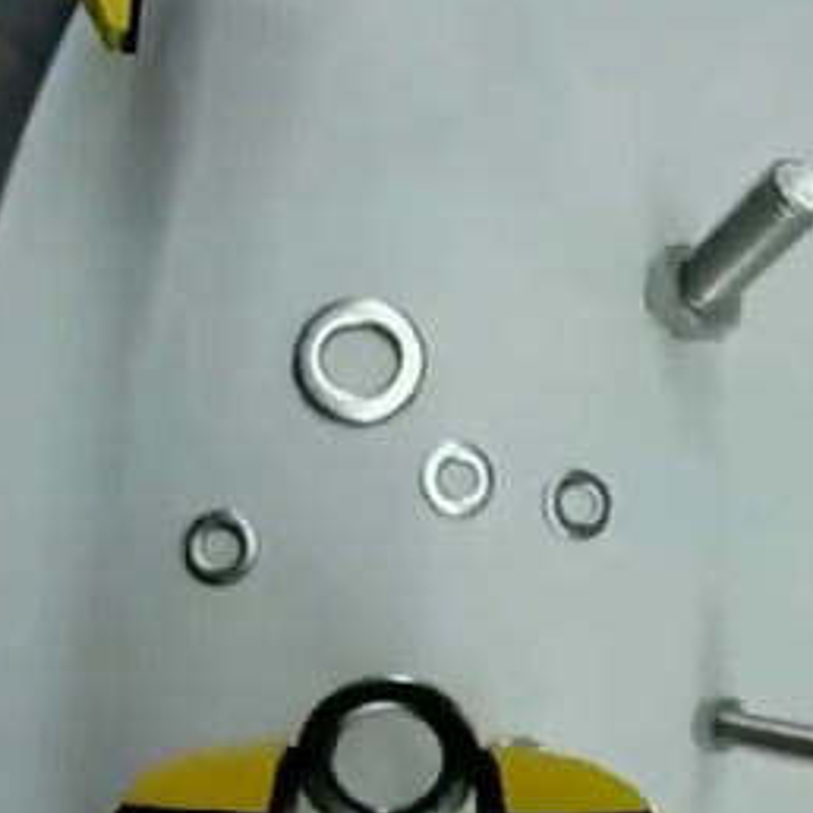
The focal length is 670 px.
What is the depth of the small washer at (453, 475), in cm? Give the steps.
Actual size ≈ 2.0 cm
Edge pixels: (431, 453), (485, 507)
Size in the image = √((485 − 431)² + (507 − 453)²) = 76 px
Distance = focal length × actual size ÷ size in the image = 670 × 2.0 ÷ 76 = 17.6 cm
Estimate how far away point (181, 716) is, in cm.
15.9
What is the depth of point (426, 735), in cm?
15.9
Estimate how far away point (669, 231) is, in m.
0.198
